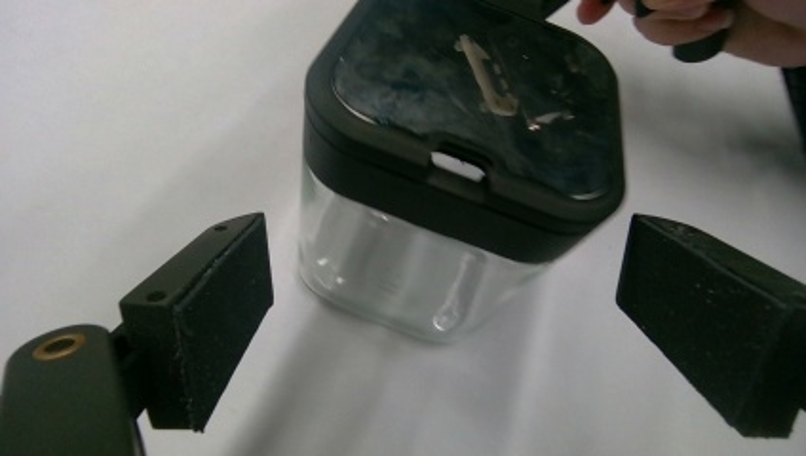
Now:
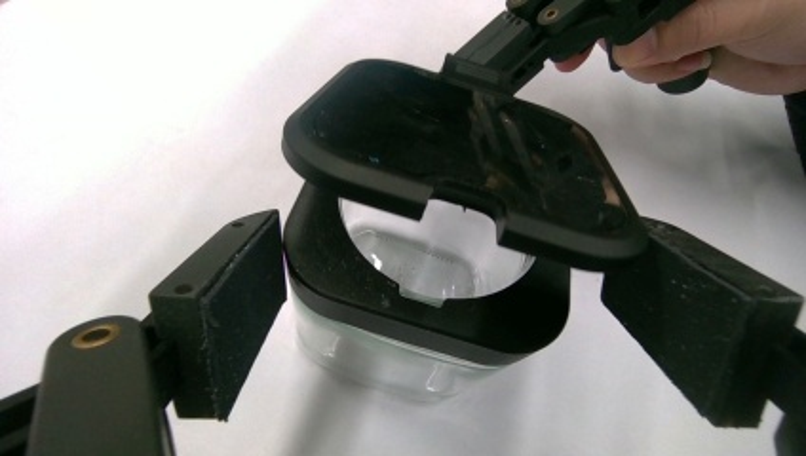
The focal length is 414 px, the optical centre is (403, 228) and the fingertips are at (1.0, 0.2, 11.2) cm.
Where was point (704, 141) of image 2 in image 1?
[711, 125]
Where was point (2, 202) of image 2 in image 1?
out of view
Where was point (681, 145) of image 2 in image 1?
[689, 128]
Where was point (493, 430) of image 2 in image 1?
[502, 379]
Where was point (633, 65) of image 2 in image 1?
[656, 16]
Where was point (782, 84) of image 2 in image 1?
[797, 55]
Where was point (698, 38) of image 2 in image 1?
out of view
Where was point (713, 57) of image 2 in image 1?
[736, 17]
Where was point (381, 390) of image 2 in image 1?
[385, 327]
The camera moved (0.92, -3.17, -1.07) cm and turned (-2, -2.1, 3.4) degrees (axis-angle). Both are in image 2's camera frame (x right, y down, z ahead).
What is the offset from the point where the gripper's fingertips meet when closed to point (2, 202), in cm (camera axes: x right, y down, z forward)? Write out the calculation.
Same point in image 1: out of view, so can't triangulate
Estimated depth ≈ 17.7 cm
Right of the camera ≈ -17.3 cm
Down from the camera ≈ -1.1 cm
Offset = (right, down, depth) - fingertips = (-17.3, -1.1, 17.7) - (1.0, 0.2, 11.2) = (-18.3, -1.3, 6.5) cm
Would closing now pinch that exact spot? no
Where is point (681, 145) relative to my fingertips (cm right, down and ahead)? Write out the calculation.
Same point in image 1: (689, 128)
Lens distortion: small
Without the rotation = (689, 128) rotated by (2, 2.1, -3.4) degrees = (708, 92)
Parallax in y = 92 - 145 = -53 px
Pixels from centre = 92 - 228 = -136 px
Depth = (focal length * move down - pixels from centre * move ahead) / parallax = (414 * (-3.17) - (-136) * (-1.07)) / (-53) = (-1312.38 - 145.52) / (-53) = -1457.9 / (-53) = 27.5 cm
Right of the camera ≈ 18.7 cm
Down from the camera ≈ -5.6 cm
Offset = (right, down, depth) - fingertips = (18.7, -5.6, 27.5) - (1.0, 0.2, 11.2) = (17.7, -5.8, 16.3) cm
Would closing now pinch that exact spot? no
